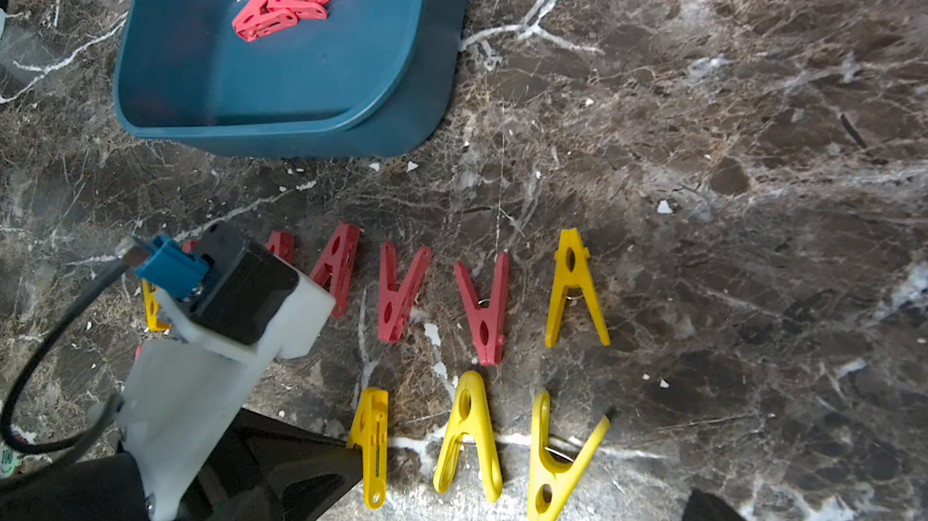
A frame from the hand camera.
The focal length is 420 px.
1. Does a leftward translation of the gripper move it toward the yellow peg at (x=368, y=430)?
Yep
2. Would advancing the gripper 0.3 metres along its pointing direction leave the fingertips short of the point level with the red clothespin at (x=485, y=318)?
Nope
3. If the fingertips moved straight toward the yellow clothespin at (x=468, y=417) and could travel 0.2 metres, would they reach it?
Yep
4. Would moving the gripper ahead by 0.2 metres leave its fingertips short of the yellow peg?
Nope
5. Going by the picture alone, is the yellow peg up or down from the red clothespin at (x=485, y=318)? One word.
Down
